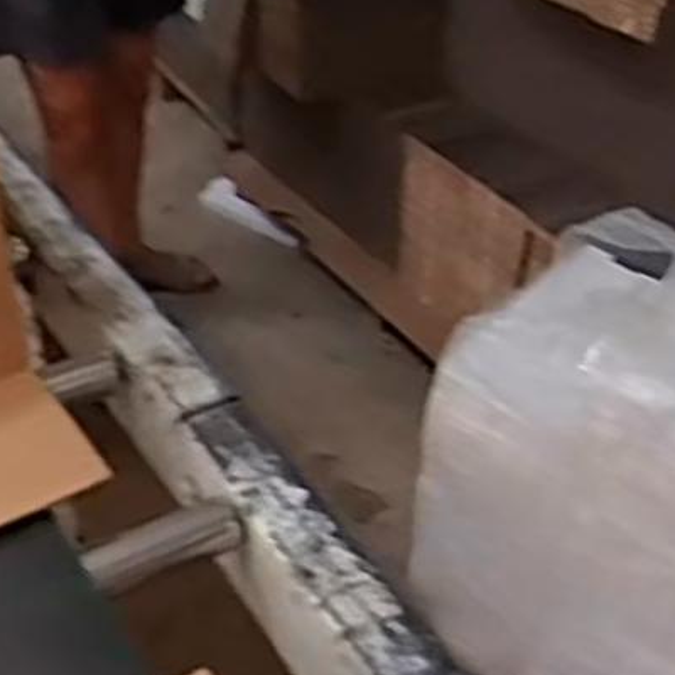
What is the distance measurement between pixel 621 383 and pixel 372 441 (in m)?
0.833

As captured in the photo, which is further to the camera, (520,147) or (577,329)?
(520,147)

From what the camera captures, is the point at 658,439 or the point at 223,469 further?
the point at 658,439

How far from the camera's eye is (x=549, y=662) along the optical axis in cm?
148.6

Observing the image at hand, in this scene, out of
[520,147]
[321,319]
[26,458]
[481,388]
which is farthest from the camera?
[321,319]

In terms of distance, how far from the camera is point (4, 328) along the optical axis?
2.741 feet

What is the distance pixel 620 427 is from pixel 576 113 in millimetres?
769

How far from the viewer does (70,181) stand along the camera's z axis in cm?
209.1

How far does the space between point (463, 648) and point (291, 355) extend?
0.710 meters

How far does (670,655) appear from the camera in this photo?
1.346 meters

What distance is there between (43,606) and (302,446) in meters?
1.306

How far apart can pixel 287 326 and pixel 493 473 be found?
0.858 m

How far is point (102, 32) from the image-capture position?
1991 mm

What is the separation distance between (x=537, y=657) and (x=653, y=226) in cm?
54.2

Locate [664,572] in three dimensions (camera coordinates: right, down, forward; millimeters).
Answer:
(347, 250, 1299)

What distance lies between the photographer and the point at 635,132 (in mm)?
1815

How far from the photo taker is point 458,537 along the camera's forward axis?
151.3 cm

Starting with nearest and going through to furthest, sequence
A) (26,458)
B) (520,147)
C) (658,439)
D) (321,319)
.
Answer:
(26,458) < (658,439) < (520,147) < (321,319)

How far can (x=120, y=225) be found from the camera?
88.82 inches

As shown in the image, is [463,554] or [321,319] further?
[321,319]

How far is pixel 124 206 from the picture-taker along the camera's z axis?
2260 millimetres

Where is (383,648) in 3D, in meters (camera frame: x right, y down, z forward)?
(0.026, 0.176, 0.690)

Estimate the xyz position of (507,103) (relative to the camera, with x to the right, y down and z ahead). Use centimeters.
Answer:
(27.1, -37.4, 193.0)
